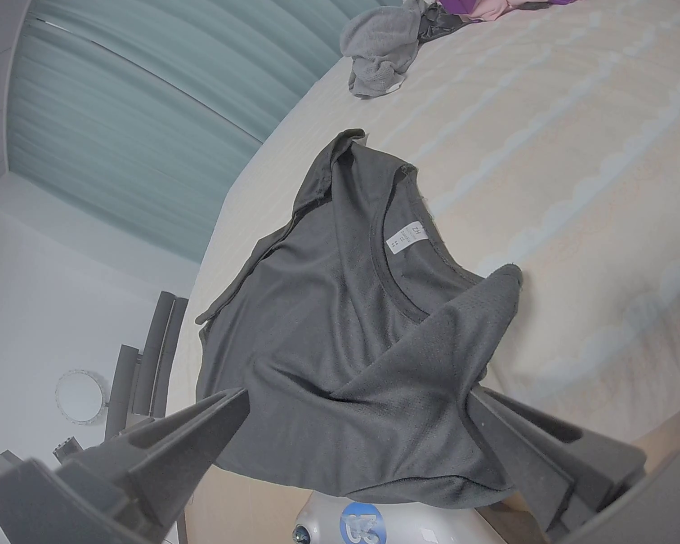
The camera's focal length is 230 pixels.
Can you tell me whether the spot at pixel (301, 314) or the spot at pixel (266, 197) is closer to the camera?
The spot at pixel (301, 314)
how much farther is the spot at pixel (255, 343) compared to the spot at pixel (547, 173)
Approximately 0.191 metres
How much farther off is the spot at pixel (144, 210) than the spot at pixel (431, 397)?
Approximately 1.659 metres
